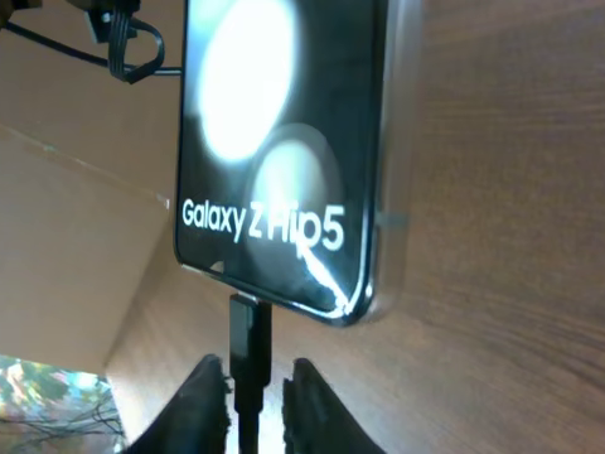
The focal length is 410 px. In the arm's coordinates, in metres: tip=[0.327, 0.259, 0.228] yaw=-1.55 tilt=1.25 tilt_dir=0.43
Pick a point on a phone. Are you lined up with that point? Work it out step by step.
Phone: pixel (301, 64)
Going straight down, the gripper lands at: (258, 376)
Gap right in the image ≈ 0.047 m
Gap up in the image ≈ 0.039 m
Image right, in the arm's axes = (cos(yaw), sin(yaw)) = (cos(-1.55), sin(-1.55)) = (0.021, -1.000)
Image up, in the arm's axes = (-sin(yaw), cos(yaw)) = (1.000, 0.021)
Move = gap right × image right + gap up × image up = 0.047 × (0.021, -1.000) + 0.039 × (1.000, 0.021) = (0.040, -0.046) m
New position = tip + move = (0.327, 0.259) + (0.040, -0.046) = (0.367, 0.213) m
Distance to move = √(0.040² + (-0.046)²) = 0.061 m
Lined up (within 0.02 m)? 0.061 ≥ 0.02, so no
